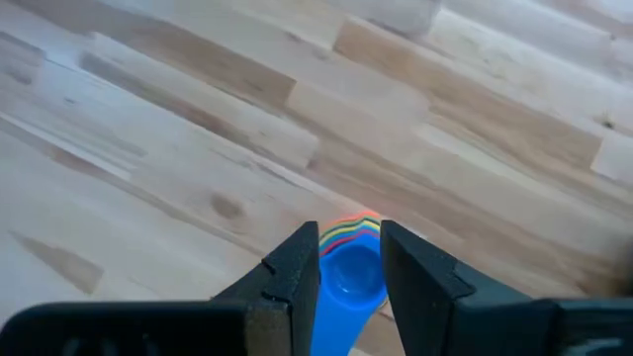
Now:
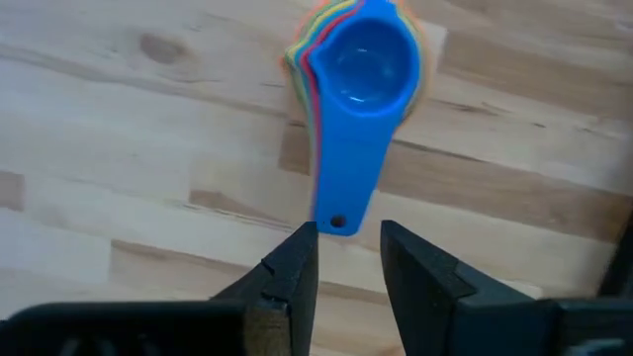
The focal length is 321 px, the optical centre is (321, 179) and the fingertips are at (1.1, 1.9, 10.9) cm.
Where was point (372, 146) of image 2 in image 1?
[352, 326]
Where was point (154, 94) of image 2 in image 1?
[210, 235]
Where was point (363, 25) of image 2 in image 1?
[355, 248]
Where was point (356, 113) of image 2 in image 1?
[344, 303]
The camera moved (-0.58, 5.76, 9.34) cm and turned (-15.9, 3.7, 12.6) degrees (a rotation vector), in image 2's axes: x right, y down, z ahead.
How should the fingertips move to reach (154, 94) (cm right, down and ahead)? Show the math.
In image 1: (210, 235)
Lens distortion: small
Without the rotation = (210, 235) rotated by (15.9, -3.7, -12.6) degrees = (194, 171)
Disparity in y = 171 − 94 = 77 px
Pixels from centre = 171 − 179 = -8 px
Depth = (focal length × move down − pixels from centre × move ahead) ÷ disparity = (321 × 5.76 − (-8) × 9.34) ÷ 77 = (1848.96 − (-74.72)) ÷ 77 = 1923.68 ÷ 77 = 25.0 cm
Right of the camera = (x − centre x) × depth ÷ focal length = (154 − 321) × 25.0 ÷ 321 = -13.0 cm
Down from the camera = (y − centre y) × depth ÷ focal length = (94 − 179) × 25.0 ÷ 321 = -6.6 cm
From the fingertips = (right, down, depth) − fingertips = (-13.0, -6.6, 25.0) − (1.1, 1.9, 10.9) = (-14.1, -8.5, 14.1) cm
Between the fingers? no
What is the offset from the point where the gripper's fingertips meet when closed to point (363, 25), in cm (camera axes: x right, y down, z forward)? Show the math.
In image 1: (355, 248)
Lens distortion: small
Without the rotation = (355, 248) rotated by (15.9, -3.7, -12.6) degrees = (338, 152)
Disparity in y = 152 − 25 = 127 px
Pixels from centre = 152 − 179 = -27 px
Depth = (focal length × move down − pixels from centre × move ahead) ÷ disparity = (321 × 5.76 − (-27) × 9.34) ÷ 127 = (1848.96 − (-252.18)) ÷ 127 = 2101.14 ÷ 127 = 16.5 cm
Right of the camera = (x − centre x) × depth ÷ focal length = (363 − 321) × 16.5 ÷ 321 = 2.2 cm
Down from the camera = (y − centre y) × depth ÷ focal length = (25 − 179) × 16.5 ÷ 321 = -7.9 cm
From the fingertips = (right, down, depth) − fingertips = (2.2, -7.9, 16.5) − (1.1, 1.9, 10.9) = (1.1, -9.8, 5.6) cm
Between the fingers? no
